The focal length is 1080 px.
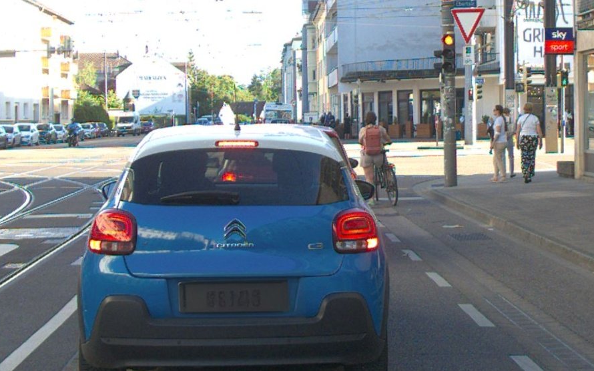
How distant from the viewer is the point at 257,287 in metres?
5.55

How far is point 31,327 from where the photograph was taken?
27.0ft

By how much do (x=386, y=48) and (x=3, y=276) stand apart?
64.0 m

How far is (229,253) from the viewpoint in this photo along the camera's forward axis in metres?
5.59

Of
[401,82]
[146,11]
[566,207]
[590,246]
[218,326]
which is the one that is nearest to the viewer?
[218,326]

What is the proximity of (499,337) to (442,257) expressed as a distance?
4.73 meters

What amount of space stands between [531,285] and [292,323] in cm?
511

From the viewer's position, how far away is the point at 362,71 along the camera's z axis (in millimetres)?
73553

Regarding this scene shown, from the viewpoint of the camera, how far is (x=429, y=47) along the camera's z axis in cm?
7368

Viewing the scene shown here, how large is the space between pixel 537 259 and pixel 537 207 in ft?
16.5

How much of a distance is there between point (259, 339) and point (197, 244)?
574 millimetres

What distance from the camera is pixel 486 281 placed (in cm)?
1065

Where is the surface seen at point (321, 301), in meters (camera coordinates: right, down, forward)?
(0.13, 0.57, 5.57)

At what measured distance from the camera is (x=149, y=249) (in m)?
5.67

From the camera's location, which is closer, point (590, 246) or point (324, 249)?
point (324, 249)

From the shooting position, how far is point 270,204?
5.66 meters

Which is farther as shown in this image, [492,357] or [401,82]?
[401,82]

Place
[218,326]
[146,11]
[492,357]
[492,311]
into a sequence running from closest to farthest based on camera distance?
1. [218,326]
2. [492,357]
3. [492,311]
4. [146,11]

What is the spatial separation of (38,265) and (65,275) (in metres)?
0.90

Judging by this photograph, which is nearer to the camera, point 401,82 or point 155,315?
point 155,315

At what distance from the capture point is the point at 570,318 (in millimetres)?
8452

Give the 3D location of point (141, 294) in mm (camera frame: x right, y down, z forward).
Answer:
(-784, 525, 5554)

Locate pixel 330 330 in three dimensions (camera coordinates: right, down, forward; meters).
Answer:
(0.17, 0.71, 5.57)
